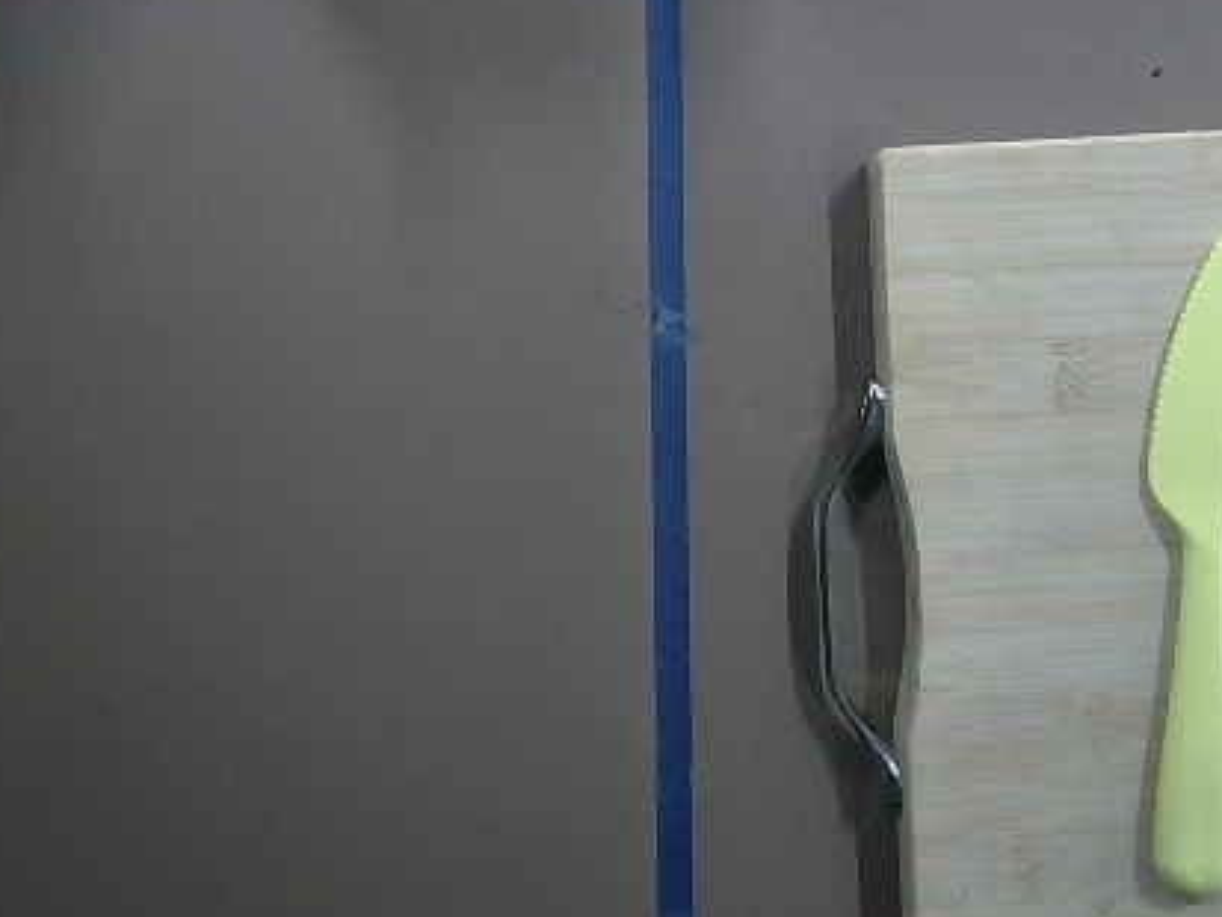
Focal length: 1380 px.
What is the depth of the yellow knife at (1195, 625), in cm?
36.2
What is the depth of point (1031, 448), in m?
0.366
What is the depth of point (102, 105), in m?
0.373
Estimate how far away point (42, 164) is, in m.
0.372
